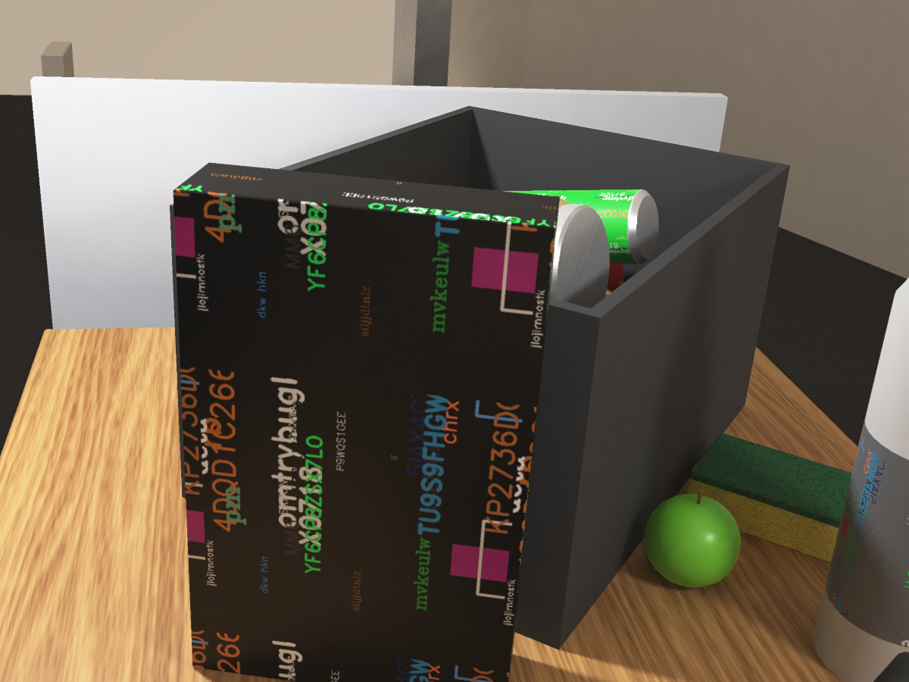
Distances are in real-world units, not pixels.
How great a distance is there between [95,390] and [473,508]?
490 mm

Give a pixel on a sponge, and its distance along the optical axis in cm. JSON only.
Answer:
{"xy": [774, 494], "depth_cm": 80.0}

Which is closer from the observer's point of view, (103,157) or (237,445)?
(237,445)

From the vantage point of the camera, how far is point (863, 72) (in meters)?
3.423

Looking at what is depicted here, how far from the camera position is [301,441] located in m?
0.581

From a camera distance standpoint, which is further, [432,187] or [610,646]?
[610,646]

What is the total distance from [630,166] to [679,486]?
0.944 feet

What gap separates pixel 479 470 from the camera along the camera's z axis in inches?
22.59

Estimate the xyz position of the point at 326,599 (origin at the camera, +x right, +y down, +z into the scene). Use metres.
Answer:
(-0.071, 0.142, 0.619)

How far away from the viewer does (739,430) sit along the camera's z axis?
3.158 ft

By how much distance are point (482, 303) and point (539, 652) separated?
10.08 inches

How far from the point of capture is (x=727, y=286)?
833 millimetres

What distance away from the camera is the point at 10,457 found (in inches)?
33.46

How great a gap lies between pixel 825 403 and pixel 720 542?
198.9 centimetres

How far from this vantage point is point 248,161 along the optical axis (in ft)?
3.753

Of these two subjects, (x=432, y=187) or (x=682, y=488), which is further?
(x=682, y=488)

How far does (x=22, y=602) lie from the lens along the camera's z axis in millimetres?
696

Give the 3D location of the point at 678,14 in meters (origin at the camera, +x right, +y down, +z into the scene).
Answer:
(0.805, -1.175, 4.051)
